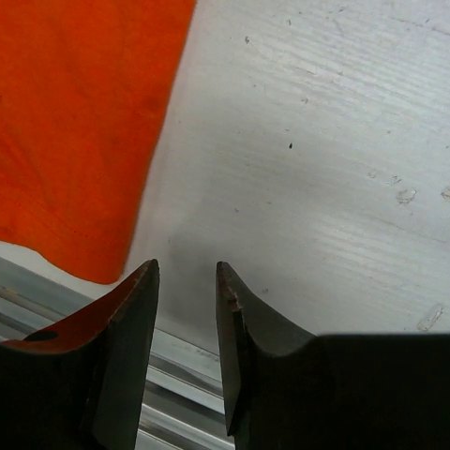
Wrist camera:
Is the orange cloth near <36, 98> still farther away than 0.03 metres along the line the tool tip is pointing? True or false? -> true
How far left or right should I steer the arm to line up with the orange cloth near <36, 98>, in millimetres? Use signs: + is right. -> -66
